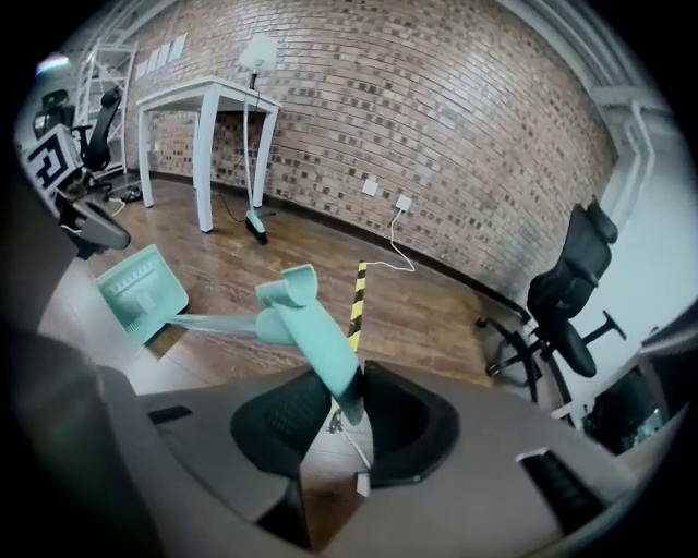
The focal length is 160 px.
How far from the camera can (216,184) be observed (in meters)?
1.041

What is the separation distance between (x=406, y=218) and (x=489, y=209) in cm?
62.3

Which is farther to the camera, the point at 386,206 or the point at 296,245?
the point at 386,206

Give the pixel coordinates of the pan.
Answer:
(135, 287)

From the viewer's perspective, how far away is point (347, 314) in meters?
0.630

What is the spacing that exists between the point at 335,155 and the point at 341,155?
4.1cm

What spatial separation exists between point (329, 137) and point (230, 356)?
1177 mm

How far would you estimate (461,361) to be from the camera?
2.023ft

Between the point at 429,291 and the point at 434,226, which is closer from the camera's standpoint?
the point at 429,291

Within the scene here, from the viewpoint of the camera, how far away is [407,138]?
2.513ft

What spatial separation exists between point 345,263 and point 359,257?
0.437 feet

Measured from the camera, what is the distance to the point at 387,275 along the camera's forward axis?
94.3 cm

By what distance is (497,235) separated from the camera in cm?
98.8

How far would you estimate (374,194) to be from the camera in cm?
99.7

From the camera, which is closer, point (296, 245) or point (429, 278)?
point (296, 245)

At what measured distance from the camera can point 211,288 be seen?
0.492 metres

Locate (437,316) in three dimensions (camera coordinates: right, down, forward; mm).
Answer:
(486, 214, 805)

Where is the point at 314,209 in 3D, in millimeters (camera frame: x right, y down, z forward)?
(-231, -476, 1107)
